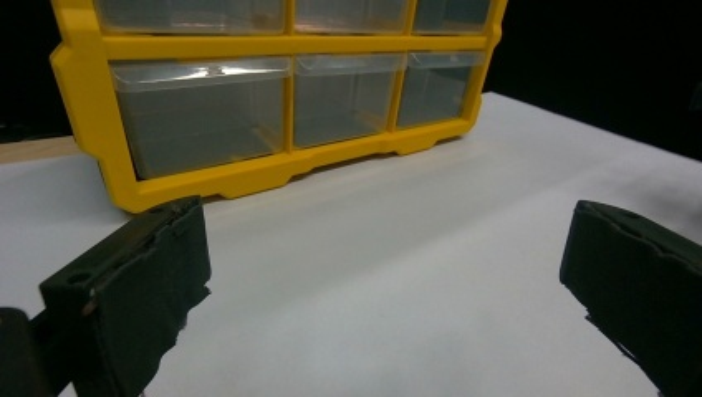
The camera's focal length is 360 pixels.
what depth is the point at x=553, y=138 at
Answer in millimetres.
Roughly 499 millimetres from the viewpoint.
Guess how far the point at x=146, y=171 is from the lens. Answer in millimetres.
252 millimetres or so.
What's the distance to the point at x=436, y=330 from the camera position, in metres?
It's roughly 0.203 metres from the lens.
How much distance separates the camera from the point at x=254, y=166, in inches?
About 11.4 inches.
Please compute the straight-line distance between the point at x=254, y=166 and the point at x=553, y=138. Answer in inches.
I'd say 16.6 inches.
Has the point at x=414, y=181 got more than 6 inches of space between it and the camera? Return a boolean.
true
